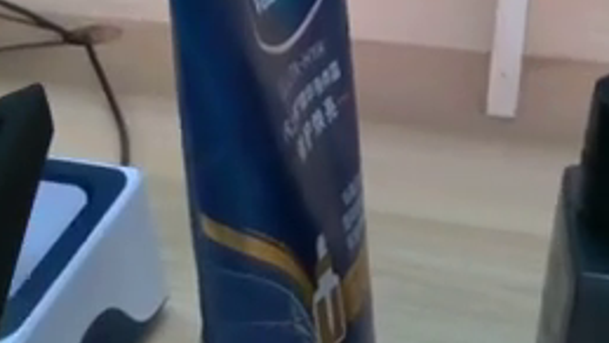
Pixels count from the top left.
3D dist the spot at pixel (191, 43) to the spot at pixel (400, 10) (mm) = 424
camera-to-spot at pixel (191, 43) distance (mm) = 159
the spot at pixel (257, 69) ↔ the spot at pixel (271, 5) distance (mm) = 14
